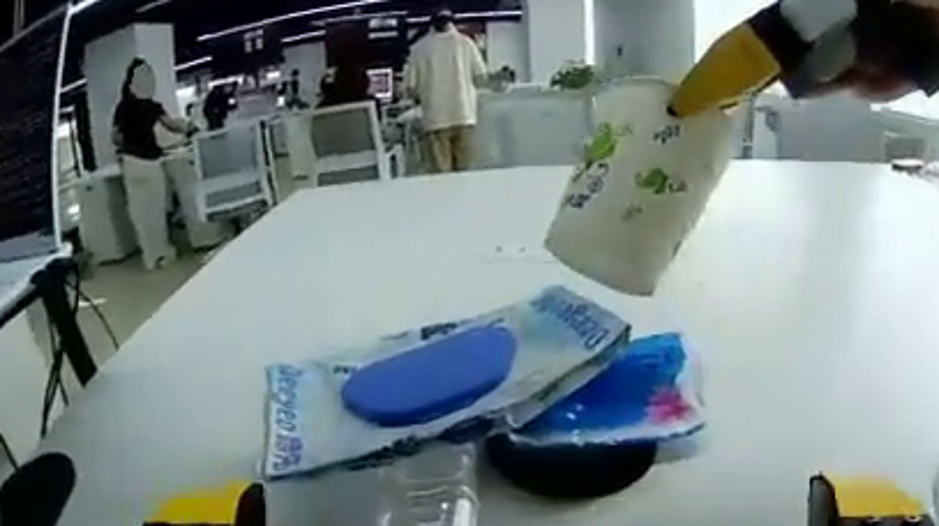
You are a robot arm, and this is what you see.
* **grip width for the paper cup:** 2.1in
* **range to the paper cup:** 7.5in
